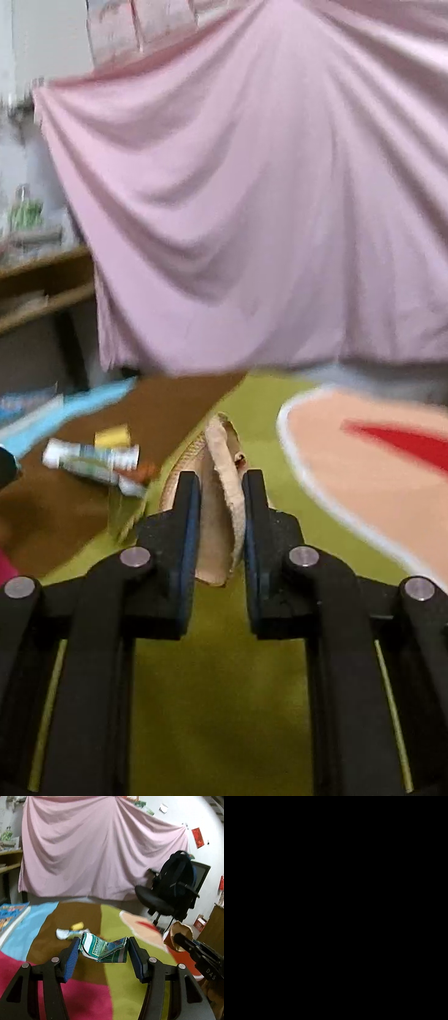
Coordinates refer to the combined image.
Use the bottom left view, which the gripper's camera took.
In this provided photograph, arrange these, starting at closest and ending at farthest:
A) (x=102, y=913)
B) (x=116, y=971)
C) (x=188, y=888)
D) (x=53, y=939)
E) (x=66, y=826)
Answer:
(x=116, y=971)
(x=53, y=939)
(x=102, y=913)
(x=188, y=888)
(x=66, y=826)

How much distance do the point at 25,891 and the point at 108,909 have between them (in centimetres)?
102.0

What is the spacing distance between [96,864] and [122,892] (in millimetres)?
403

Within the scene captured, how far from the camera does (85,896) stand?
108.3 cm

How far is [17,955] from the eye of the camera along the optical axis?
0.405 feet

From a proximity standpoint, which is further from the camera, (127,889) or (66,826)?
(127,889)

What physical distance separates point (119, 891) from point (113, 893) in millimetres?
63

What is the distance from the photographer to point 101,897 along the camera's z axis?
1.096 m

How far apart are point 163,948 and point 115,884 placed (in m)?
0.885

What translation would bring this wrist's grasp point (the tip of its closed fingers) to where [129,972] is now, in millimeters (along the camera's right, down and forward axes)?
(46, 78, 38)

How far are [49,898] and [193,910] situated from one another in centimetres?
240.6

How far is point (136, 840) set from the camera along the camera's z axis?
893 mm

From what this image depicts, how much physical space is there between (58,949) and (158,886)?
0.896m

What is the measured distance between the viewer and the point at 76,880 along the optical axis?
3.126 ft

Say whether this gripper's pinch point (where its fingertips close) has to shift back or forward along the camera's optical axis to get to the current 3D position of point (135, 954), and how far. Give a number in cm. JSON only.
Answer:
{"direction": "back", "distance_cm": 4.4}

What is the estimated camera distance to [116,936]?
0.262 m

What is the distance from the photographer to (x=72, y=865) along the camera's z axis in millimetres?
871

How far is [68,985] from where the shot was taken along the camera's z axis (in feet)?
0.379

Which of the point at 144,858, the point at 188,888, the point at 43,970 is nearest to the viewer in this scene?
the point at 43,970

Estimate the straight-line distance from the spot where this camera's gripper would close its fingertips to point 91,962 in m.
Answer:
0.076

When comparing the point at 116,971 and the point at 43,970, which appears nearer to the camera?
the point at 43,970

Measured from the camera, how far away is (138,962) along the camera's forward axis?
7.4 cm

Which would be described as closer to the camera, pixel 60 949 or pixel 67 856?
pixel 60 949

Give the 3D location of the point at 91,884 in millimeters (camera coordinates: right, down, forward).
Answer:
(-205, -238, 1024)

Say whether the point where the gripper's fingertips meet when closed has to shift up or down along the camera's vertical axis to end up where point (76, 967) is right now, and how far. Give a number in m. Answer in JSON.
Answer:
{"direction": "down", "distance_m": 0.060}

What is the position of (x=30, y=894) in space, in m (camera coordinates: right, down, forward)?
(-0.879, -0.154, 0.896)

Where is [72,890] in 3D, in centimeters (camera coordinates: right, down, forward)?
(-38.9, -17.2, 99.2)
